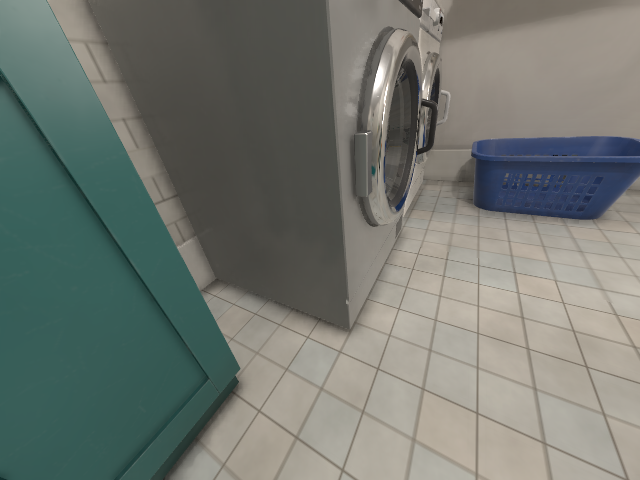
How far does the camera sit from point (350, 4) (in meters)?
0.340

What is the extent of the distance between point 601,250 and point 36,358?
4.565ft

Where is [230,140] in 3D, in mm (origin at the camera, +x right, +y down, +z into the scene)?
(-191, -213, 495)

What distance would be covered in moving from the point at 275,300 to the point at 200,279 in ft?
1.026

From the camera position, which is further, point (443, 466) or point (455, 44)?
point (455, 44)

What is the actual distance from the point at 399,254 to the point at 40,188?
0.914 meters

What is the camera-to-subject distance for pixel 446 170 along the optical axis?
58.44 inches

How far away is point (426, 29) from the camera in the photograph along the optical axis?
855 millimetres

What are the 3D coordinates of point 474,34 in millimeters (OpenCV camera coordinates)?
(761, -1012, 1141)

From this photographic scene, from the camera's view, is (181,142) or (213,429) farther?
(181,142)

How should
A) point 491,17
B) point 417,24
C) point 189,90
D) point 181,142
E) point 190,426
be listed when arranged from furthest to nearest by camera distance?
1. point 491,17
2. point 417,24
3. point 181,142
4. point 189,90
5. point 190,426

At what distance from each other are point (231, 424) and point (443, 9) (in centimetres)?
173.9

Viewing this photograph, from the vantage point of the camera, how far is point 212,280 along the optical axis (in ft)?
2.937

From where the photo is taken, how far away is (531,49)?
107.7cm

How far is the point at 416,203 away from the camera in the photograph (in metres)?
1.293

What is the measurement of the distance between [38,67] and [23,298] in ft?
0.676

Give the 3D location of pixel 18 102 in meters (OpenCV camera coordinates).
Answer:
(-0.255, -0.116, 0.196)

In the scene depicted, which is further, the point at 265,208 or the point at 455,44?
the point at 455,44

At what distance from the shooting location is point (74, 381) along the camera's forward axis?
10.23 inches

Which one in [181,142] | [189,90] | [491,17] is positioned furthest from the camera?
[491,17]

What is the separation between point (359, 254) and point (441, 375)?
32.7 centimetres

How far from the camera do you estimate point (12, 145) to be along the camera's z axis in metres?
0.197

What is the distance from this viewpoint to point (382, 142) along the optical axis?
17.26 inches
